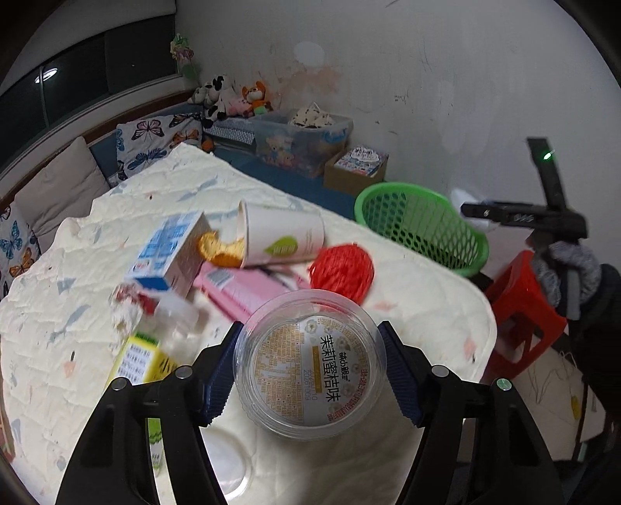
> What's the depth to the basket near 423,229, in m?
The basket near 423,229 sits about 0.53 meters away.
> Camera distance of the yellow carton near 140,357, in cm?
Looks like 13 centimeters.
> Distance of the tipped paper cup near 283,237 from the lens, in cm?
Somewhere near 22 centimeters.
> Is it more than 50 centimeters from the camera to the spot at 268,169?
Yes
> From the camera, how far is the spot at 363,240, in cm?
It's roughly 30 centimeters from the lens.
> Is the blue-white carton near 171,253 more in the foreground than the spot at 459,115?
Yes
